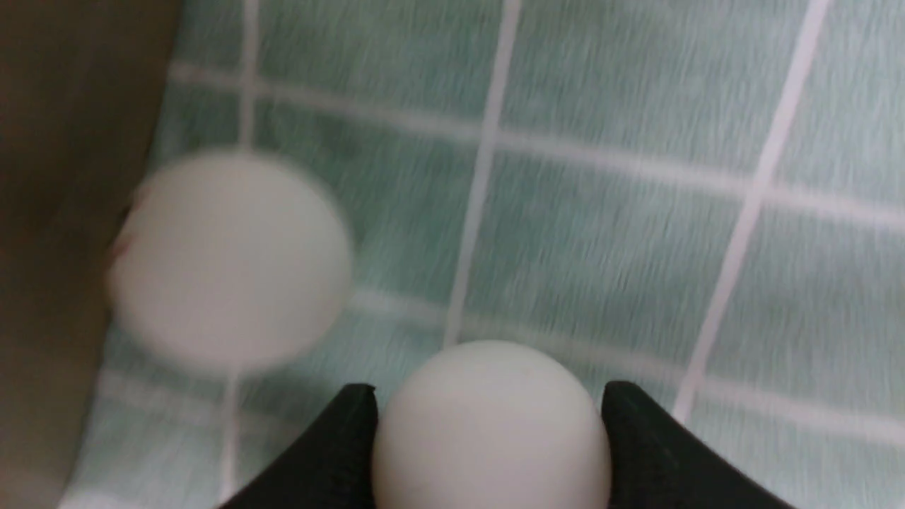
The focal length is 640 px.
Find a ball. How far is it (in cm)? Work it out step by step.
Position in the image: (491, 437)
Edge pixels: (378, 425), (603, 425)
Size in the image = 603 - 378 = 225 px
Real size ≈ 3.7 cm
Depth = focal length * real size / size in the image = 640 * 3.7 / 225 = 10.5 cm
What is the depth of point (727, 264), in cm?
11.8
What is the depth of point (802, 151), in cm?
11.0
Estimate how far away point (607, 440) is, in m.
0.107
